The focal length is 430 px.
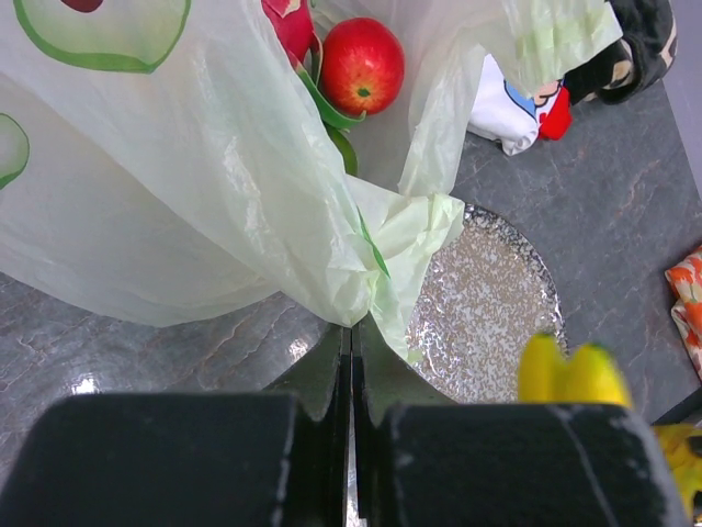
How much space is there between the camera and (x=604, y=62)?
534 mm

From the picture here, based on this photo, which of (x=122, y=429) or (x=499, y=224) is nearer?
(x=122, y=429)

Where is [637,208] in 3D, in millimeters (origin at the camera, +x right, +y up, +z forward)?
(406, 83, 617)

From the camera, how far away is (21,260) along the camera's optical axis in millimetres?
273

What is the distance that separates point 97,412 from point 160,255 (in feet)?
0.947

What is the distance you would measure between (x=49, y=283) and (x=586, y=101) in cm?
65.6

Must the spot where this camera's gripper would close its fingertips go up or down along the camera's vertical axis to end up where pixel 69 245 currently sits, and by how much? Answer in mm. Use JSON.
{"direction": "up", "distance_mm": 31}

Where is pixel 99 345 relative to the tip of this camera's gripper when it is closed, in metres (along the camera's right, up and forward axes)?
(-0.183, -0.039, 0.156)

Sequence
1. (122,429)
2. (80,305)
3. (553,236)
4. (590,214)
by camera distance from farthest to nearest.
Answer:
(590,214) > (553,236) > (80,305) > (122,429)

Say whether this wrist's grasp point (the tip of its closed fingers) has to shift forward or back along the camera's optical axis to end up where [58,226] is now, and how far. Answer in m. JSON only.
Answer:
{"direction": "forward", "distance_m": 0.116}

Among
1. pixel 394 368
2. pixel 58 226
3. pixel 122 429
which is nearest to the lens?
pixel 122 429

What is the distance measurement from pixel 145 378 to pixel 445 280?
11.11 inches

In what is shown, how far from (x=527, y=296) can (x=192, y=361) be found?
35.2cm

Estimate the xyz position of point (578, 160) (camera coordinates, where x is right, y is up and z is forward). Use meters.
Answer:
(0.297, 0.140, 0.573)

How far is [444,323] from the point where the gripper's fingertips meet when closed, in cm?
29.4

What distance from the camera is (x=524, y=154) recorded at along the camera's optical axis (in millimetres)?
529

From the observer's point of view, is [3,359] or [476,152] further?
[476,152]

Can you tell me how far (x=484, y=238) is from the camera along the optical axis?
464mm

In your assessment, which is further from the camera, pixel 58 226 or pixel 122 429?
pixel 58 226

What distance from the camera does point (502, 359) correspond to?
452 mm

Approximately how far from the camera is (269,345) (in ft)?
1.173

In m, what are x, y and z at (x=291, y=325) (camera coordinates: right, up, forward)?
(-0.056, -0.052, 0.368)

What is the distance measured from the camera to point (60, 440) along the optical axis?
0.032 m

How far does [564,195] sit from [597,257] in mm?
93

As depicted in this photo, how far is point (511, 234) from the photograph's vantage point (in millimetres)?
472

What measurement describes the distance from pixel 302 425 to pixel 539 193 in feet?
1.804

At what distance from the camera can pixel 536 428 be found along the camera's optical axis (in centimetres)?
3.3
